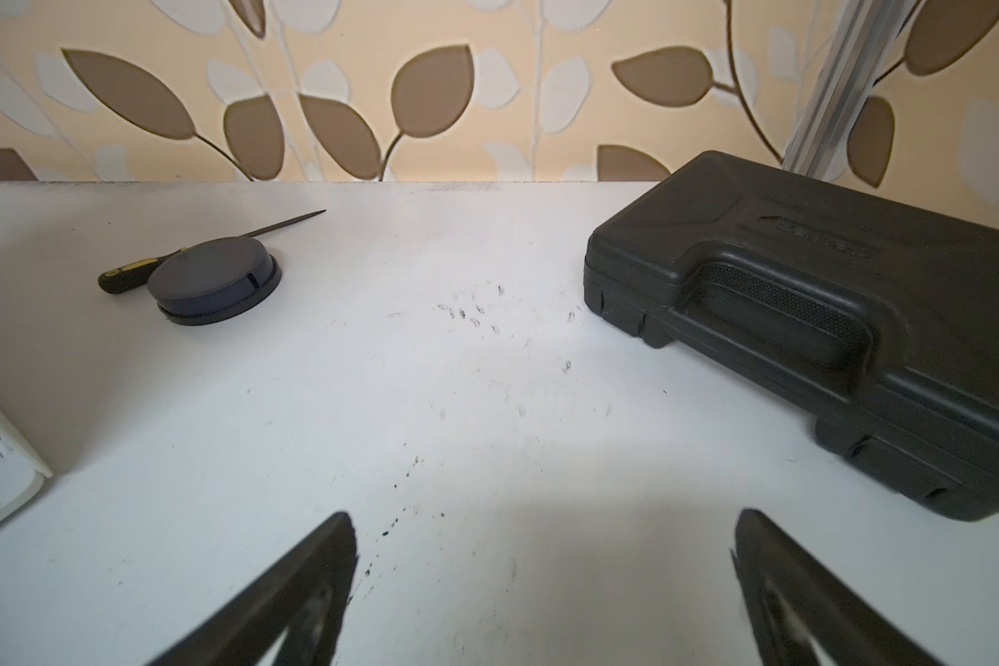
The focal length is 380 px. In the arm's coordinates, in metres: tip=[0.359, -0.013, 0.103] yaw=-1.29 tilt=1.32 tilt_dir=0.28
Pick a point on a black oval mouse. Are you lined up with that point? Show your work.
Black oval mouse: pixel (217, 279)
Spot straight below the gripper: (537, 641)
Gap right in the image ≈ -0.241 m
Gap up in the image ≈ 0.196 m
Image right, in the arm's axes = (cos(yaw), sin(yaw)) = (cos(-1.29), sin(-1.29)) = (0.277, -0.961)
Image up, in the arm's axes = (-sin(yaw), cos(yaw)) = (0.961, 0.277)
Move = gap right · image right + gap up · image up = -0.241 · (0.277, -0.961) + 0.196 · (0.961, 0.277) = (0.122, 0.286) m
Goal = tip + move = (0.359, -0.013) + (0.122, 0.286) = (0.481, 0.273) m
Distance to move = √(0.122² + 0.286²) = 0.311 m
Lined up (within 0.02 m)? 0.311 ≥ 0.02, so no
